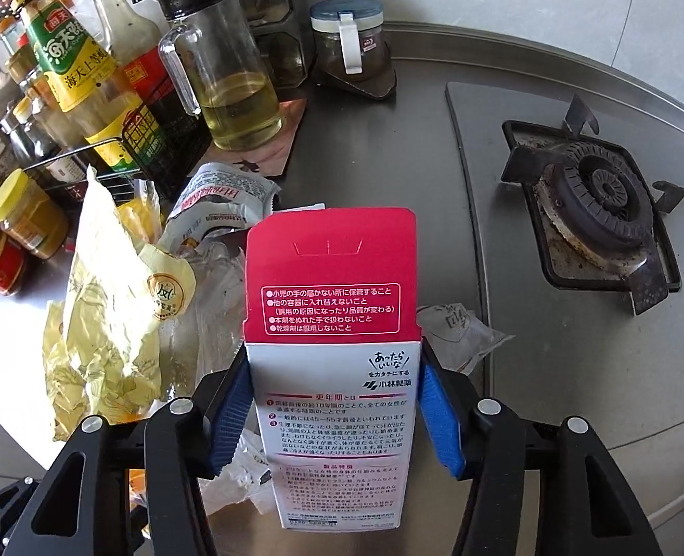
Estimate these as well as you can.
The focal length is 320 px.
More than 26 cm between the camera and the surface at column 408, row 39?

Yes.

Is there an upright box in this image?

Yes.

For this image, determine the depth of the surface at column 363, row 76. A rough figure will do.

The picture puts the surface at column 363, row 76 at a depth of 32 cm.

